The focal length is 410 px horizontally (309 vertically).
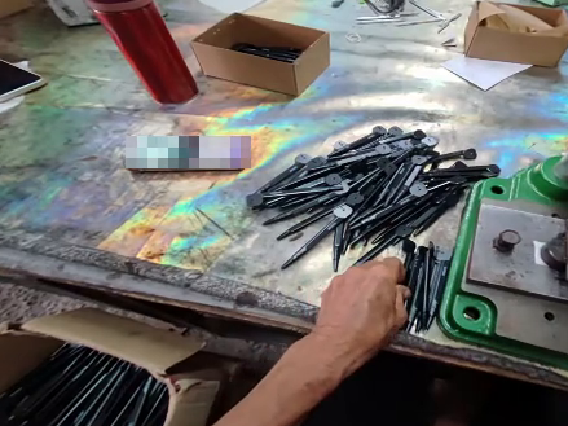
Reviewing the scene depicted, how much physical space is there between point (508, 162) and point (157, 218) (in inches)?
15.84

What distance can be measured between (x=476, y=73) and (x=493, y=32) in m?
0.085

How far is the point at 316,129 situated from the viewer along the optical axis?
0.506 m

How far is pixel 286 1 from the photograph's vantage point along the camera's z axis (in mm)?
708

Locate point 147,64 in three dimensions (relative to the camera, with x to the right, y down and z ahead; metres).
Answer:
(-0.159, -0.234, 0.503)

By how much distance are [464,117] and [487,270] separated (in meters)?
0.295

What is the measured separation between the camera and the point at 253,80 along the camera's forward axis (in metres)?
0.556

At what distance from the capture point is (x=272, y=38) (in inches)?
21.99

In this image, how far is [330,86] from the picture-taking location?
1.824ft

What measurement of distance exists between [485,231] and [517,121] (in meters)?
0.261

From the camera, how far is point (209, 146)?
506mm

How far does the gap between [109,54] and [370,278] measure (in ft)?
1.956

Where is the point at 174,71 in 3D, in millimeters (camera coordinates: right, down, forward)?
(-135, -235, 523)

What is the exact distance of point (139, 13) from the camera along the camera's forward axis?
43.9cm

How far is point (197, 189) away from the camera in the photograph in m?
0.478

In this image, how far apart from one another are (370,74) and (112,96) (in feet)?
1.161

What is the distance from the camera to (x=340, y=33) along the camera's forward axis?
635 millimetres

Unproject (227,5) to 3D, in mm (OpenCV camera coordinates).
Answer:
(-104, -491, 706)
